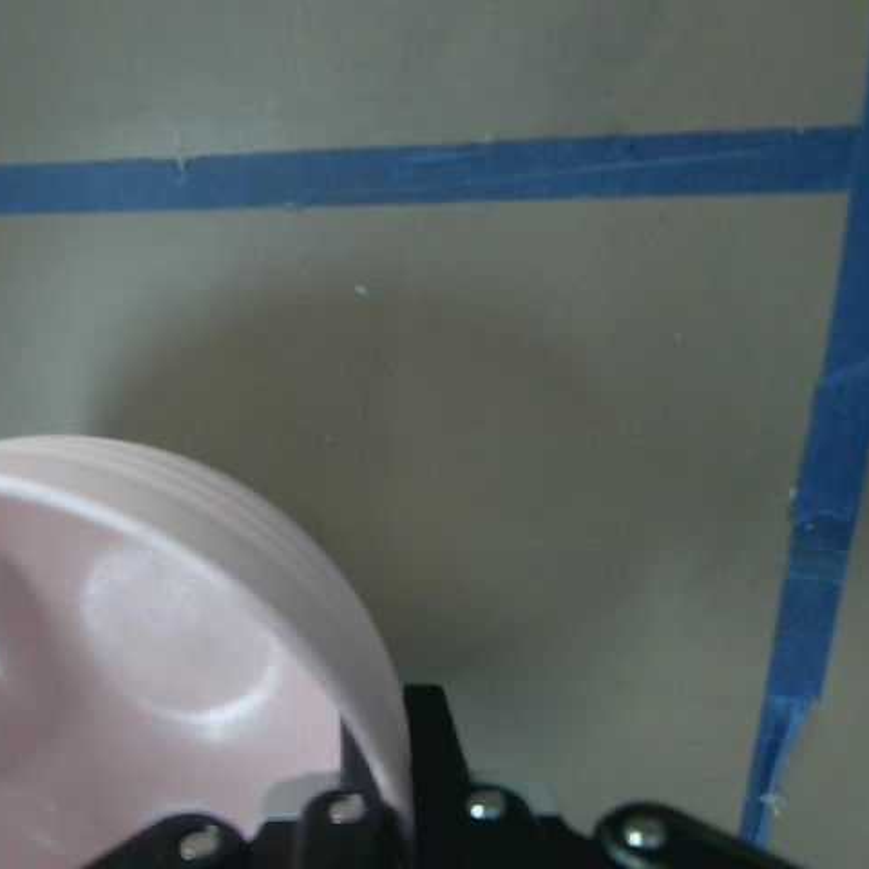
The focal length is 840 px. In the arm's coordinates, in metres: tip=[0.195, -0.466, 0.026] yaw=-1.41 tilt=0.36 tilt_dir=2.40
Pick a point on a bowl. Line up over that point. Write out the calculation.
Bowl: at (19, 634)
Where the gripper would land: (418, 663)
Offset right in the image: about -0.084 m
Offset up in the image: about 0.009 m
Image right, in the arm's axes = (cos(yaw), sin(yaw)) = (cos(-1.41), sin(-1.41)) = (0.160, -0.987)
Image up, in the arm's axes = (-sin(yaw), cos(yaw)) = (0.987, 0.160)
Move = offset right * image right + offset up * image up = -0.084 * (0.160, -0.987) + 0.009 * (0.987, 0.160) = (-0.005, 0.084) m
Target = tip + move = (0.195, -0.466) + (-0.005, 0.084) = (0.190, -0.382) m
Distance to move = sqrt((-0.005)^2 + 0.084^2) = 0.084 m
Lined up to begin with (within 0.02 m)? 0.084 >= 0.02, so no
